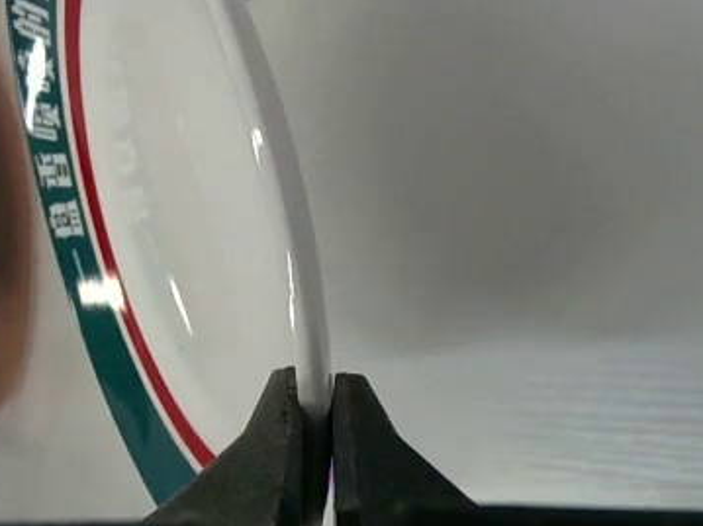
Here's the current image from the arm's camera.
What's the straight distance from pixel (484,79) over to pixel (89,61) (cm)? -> ~12.3 centimeters
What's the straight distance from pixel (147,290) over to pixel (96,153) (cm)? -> ~4.7 centimeters
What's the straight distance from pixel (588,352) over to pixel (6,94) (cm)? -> ~48.0 centimeters
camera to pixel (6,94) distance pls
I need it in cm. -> ~55.4 centimeters
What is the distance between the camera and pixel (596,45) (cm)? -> ~21.7 centimeters
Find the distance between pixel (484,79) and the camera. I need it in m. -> ~0.247 meters
